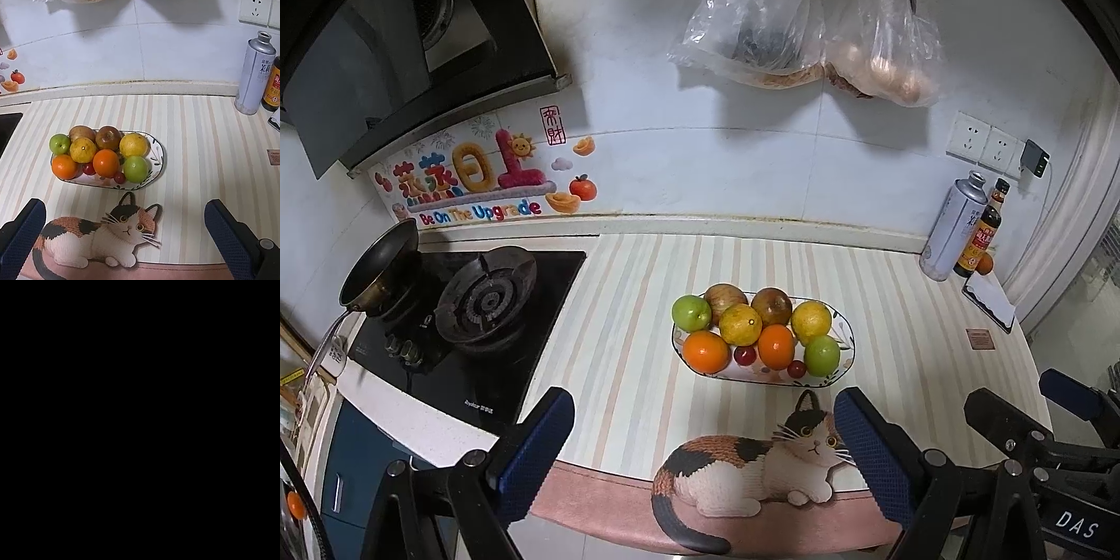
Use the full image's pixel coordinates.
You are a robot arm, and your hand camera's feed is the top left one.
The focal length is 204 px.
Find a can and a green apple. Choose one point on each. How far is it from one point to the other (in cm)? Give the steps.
Can: pixel (255, 71), depth: about 40.6 cm
Green apple: pixel (135, 168), depth: about 40.7 cm
Difference across the image: about 38.4 cm
Depth difference = 40.7 - 40.6 = 0.1 cm
Distance = sqrt(difference across the image^2 + depth difference^2) = sqrt(38.4^2 + 0.1^2) = 38.4 cm
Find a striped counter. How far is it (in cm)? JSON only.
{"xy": [207, 151], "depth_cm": 47.0}
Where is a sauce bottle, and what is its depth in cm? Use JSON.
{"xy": [279, 78], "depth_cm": 41.8}
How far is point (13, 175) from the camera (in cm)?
51.4
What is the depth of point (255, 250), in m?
0.064
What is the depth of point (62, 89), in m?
0.651
